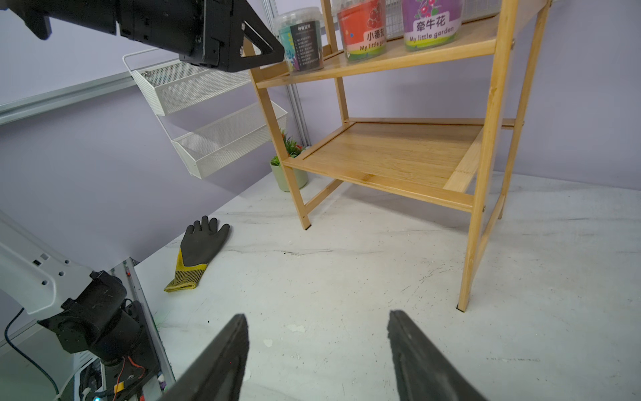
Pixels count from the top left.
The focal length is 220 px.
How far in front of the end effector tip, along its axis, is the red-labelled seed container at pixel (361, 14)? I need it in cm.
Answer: 25.3cm or so.
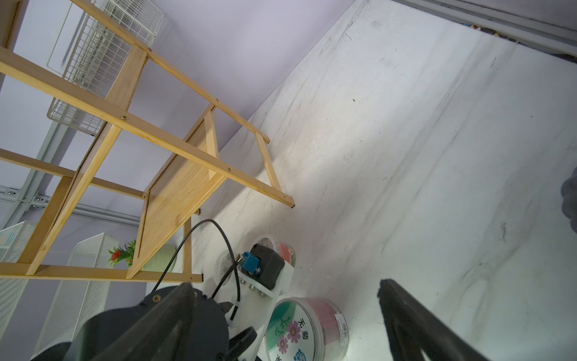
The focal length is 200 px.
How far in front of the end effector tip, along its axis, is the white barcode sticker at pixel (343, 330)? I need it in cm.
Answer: 10.2cm or so.
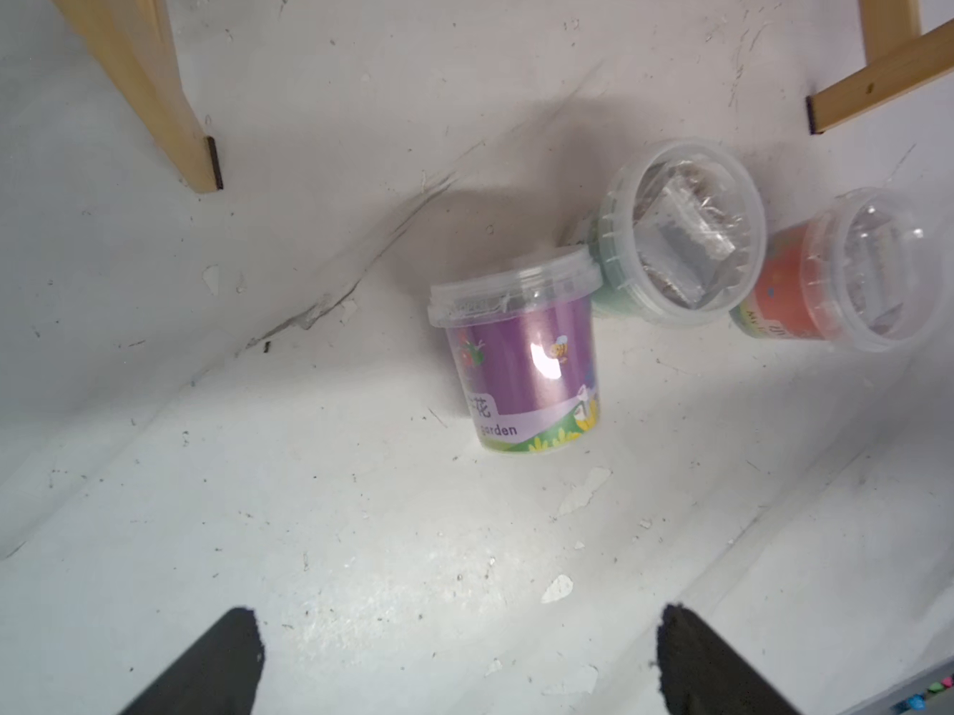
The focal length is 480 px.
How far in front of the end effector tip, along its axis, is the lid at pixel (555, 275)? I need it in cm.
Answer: 10.5cm or so.
